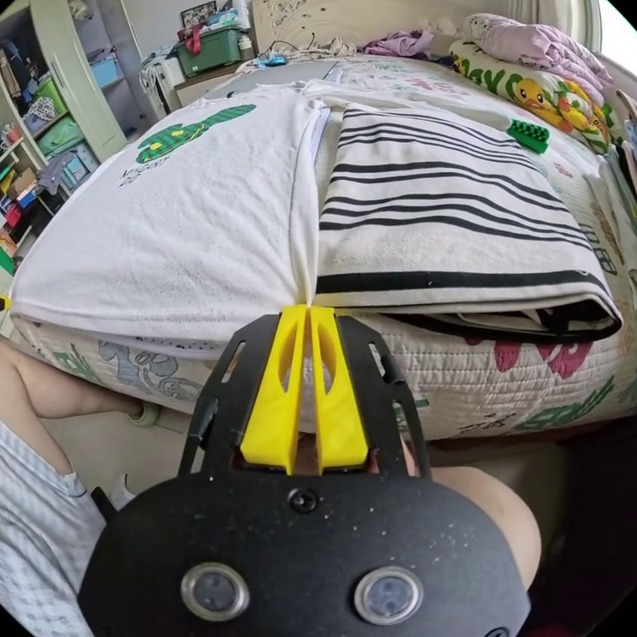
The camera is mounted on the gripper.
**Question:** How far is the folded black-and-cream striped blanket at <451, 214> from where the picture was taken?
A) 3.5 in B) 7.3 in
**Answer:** B

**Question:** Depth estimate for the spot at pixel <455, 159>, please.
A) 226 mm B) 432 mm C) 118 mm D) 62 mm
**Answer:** A

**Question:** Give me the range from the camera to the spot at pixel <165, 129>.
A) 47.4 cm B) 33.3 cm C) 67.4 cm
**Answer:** A

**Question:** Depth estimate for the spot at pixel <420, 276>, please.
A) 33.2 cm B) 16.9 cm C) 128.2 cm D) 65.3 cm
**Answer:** B

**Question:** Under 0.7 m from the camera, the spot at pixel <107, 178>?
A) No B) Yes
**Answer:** B

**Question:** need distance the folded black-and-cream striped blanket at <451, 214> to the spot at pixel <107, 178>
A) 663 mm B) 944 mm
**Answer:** A

